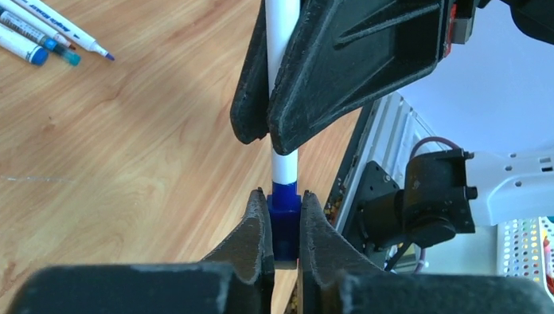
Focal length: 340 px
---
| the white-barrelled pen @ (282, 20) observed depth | 9.7 cm |
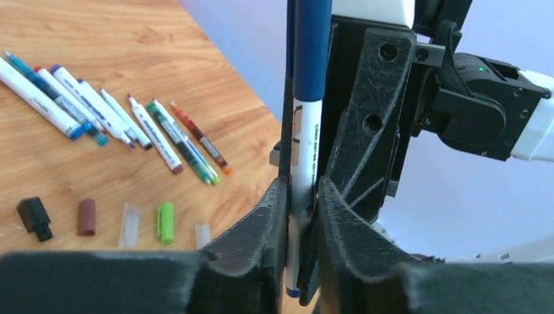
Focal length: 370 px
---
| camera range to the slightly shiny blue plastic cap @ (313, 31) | 11.0 cm |
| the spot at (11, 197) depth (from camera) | 29.1 cm |
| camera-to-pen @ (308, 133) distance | 12.8 cm |
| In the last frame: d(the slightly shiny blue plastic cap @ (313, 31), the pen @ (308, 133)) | 3.5 cm |
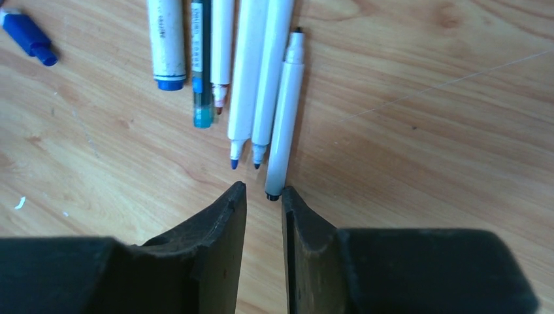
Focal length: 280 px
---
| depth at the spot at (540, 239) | 11.5 cm |
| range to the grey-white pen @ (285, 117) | 12.9 cm |
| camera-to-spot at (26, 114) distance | 22.1 cm |
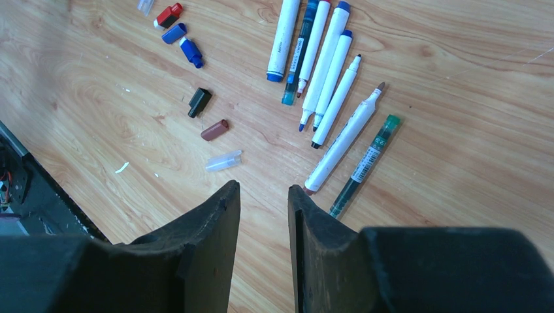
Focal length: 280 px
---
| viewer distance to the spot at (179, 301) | 6.2 cm |
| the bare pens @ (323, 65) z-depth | 23.5 cm |
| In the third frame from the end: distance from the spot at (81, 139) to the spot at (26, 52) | 11.0 cm |
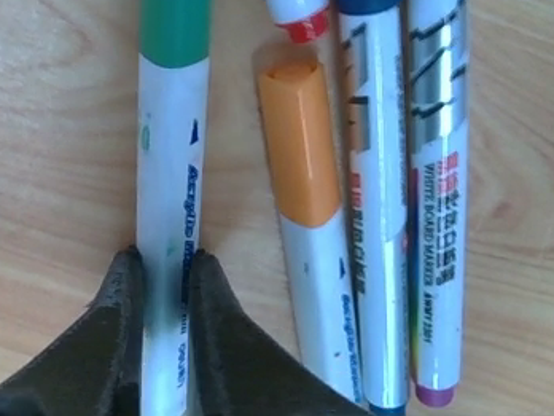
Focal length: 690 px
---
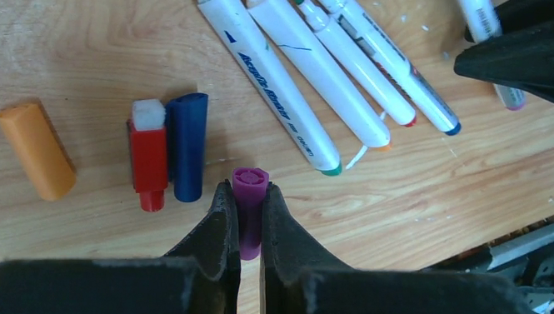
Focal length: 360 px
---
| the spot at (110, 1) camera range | 10.6 cm |
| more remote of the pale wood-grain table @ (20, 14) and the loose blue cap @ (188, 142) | the loose blue cap |
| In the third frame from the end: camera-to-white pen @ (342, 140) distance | 23.0 cm |
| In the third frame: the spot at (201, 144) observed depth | 16.4 cm |
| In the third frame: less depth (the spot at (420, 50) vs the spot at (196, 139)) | the spot at (420, 50) |
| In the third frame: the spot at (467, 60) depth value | 10.2 cm |
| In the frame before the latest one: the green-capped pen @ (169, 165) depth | 12.6 cm |
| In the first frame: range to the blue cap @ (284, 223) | 10.5 cm |
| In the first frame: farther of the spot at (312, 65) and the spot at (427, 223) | the spot at (427, 223) |
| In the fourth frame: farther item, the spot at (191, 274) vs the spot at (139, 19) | the spot at (139, 19) |
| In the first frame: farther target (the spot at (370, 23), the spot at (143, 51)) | the spot at (143, 51) |
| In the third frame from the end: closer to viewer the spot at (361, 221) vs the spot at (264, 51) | the spot at (361, 221) |
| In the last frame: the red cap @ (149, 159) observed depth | 12.0 cm |
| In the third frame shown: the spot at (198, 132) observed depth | 16.1 cm |
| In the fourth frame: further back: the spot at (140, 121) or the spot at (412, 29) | the spot at (140, 121) |
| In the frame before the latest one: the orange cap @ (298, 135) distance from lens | 12.9 cm |
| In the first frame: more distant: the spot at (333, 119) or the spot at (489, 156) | the spot at (489, 156) |
